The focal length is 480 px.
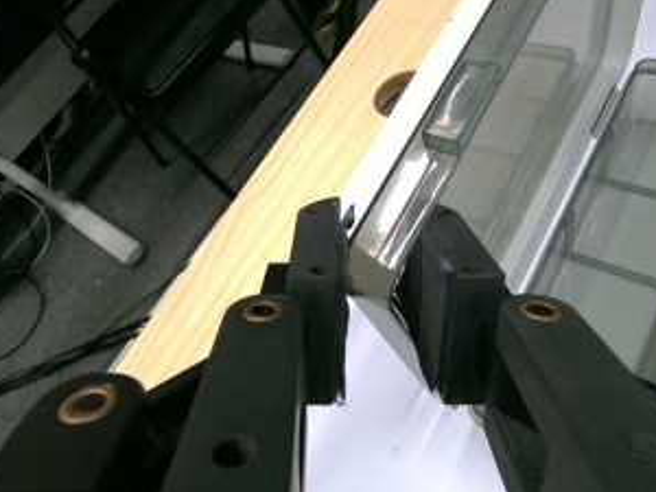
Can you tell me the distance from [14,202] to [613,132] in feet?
6.064

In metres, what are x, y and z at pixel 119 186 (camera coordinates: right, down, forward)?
(-0.652, -0.186, 1.502)

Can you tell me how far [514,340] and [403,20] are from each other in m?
0.404

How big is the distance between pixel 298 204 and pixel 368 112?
0.309 ft

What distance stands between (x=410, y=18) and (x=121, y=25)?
2.864 feet

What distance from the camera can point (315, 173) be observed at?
366 millimetres

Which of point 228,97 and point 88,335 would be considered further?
point 228,97

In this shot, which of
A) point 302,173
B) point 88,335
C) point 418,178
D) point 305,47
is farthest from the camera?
point 305,47

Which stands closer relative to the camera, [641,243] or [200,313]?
[641,243]

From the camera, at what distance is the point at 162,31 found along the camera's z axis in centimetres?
97.5

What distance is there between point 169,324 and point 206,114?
4.303 ft

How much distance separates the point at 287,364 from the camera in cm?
6.5

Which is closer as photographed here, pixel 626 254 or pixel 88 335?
pixel 626 254

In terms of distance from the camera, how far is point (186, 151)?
1067 mm

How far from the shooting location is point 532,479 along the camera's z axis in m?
0.070

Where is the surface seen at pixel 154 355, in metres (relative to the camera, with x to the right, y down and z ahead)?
(-0.122, 0.077, 0.339)

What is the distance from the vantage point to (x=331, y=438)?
24.4cm

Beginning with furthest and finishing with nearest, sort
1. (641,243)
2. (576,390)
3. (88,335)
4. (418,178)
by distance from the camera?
1. (88,335)
2. (641,243)
3. (418,178)
4. (576,390)

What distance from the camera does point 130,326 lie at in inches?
47.65

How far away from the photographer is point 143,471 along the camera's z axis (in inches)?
2.41

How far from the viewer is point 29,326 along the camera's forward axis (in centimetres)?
134.4

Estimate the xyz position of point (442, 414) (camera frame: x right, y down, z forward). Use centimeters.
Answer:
(5.6, 8.1, 22.9)

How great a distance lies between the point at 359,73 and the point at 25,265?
4.782ft
